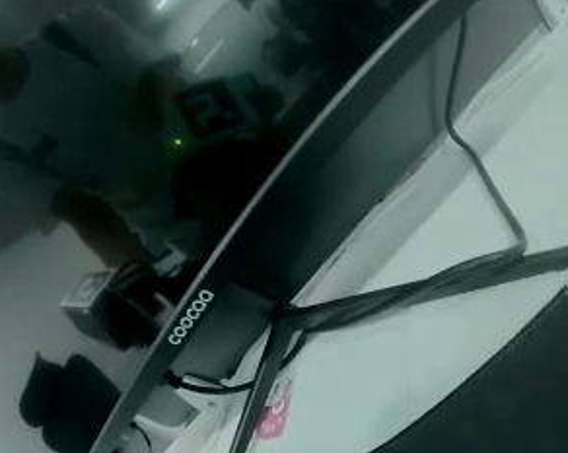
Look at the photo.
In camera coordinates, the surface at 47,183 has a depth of 130 millimetres.
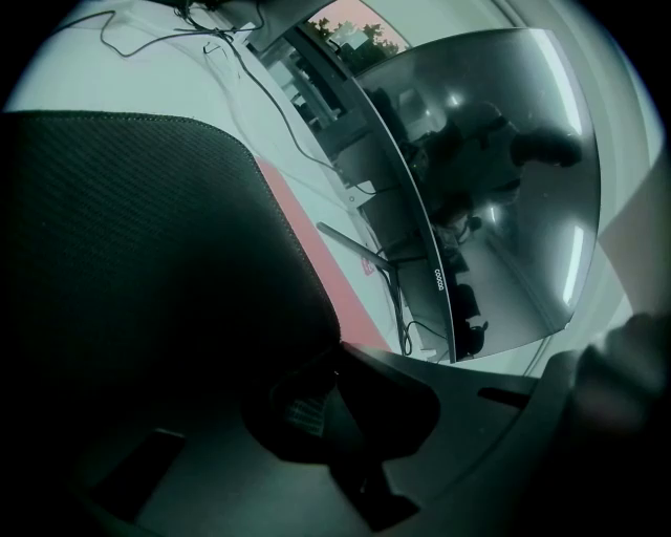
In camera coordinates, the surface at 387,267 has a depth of 313 millimetres.
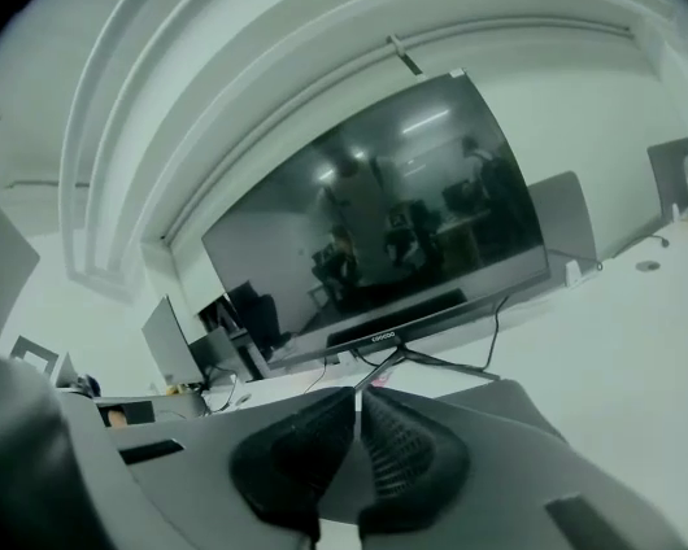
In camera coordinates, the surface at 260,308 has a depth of 415 millimetres.
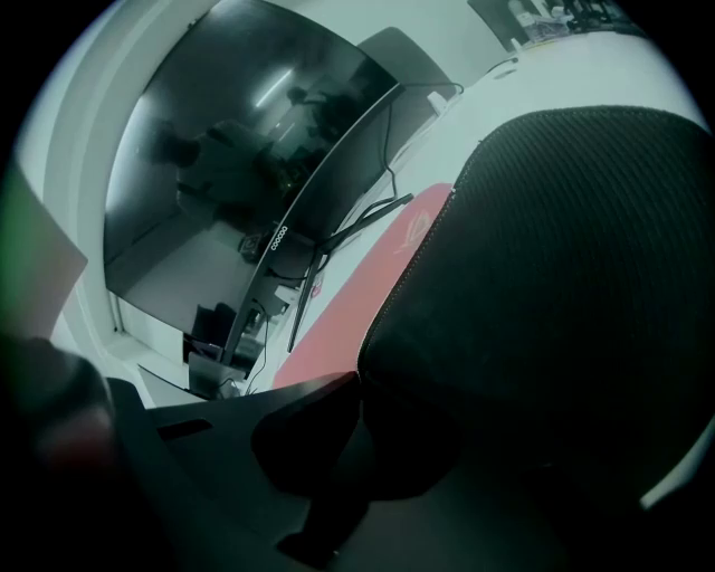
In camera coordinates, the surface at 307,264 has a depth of 389 millimetres.
